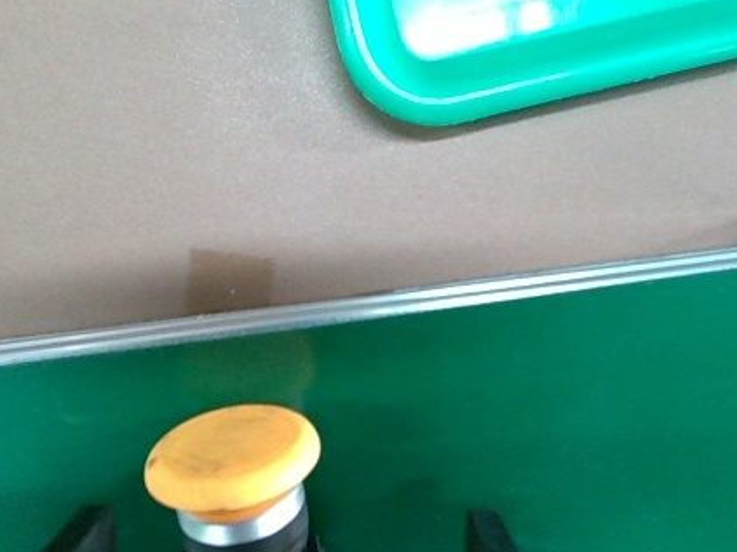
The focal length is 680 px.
(1) Next: the spot at (473, 58) or the spot at (351, 476), which is closer to the camera?
Solution: Looks like the spot at (351, 476).
(2) What's the additional depth of the spot at (316, 272) compared with the spot at (382, 542) in inches?
Solution: I'd say 2.3 inches.
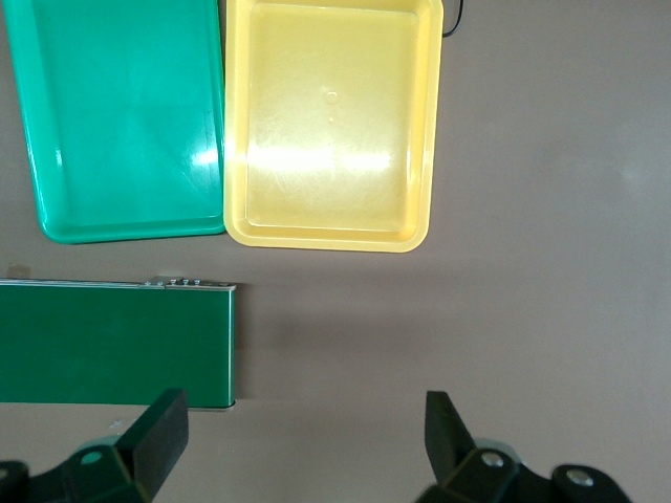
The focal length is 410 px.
(3) Next: the spot at (271, 414) or the spot at (233, 80), which is closer to the camera?
Solution: Looks like the spot at (233, 80).
